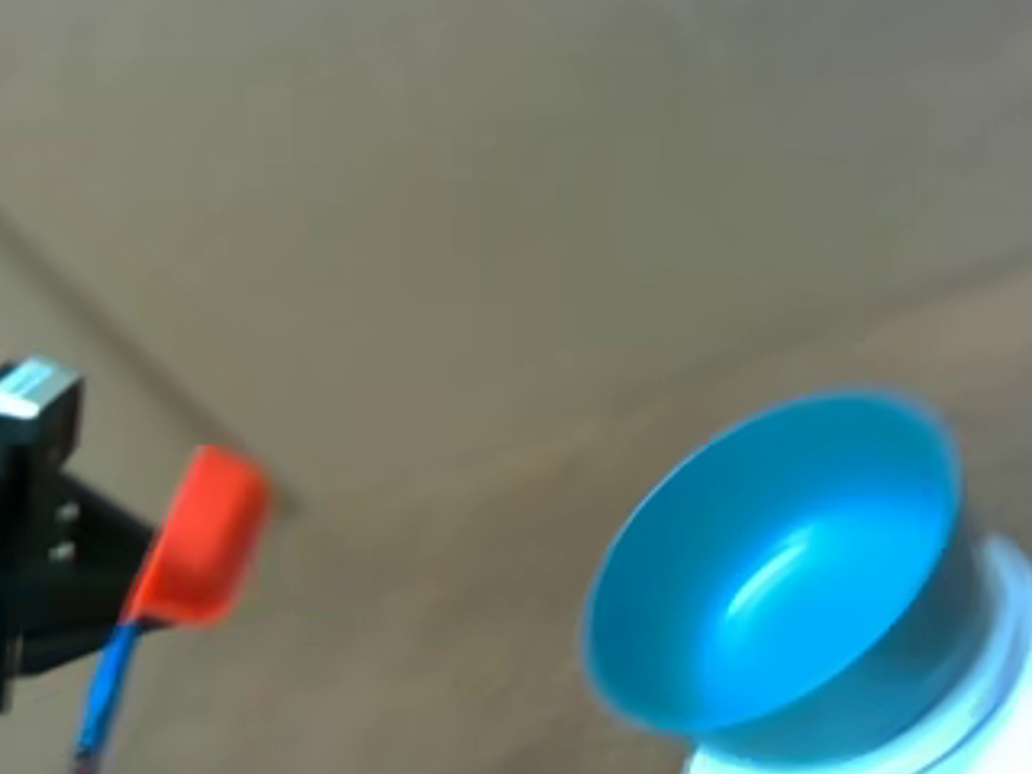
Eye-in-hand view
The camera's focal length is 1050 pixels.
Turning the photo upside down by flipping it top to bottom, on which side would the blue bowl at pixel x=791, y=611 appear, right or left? right
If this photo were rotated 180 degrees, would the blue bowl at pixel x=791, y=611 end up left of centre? yes
